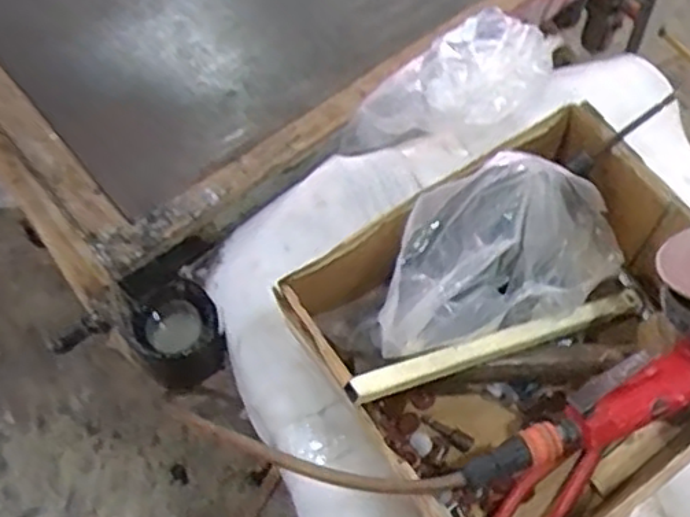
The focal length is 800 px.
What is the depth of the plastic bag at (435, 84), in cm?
83.1
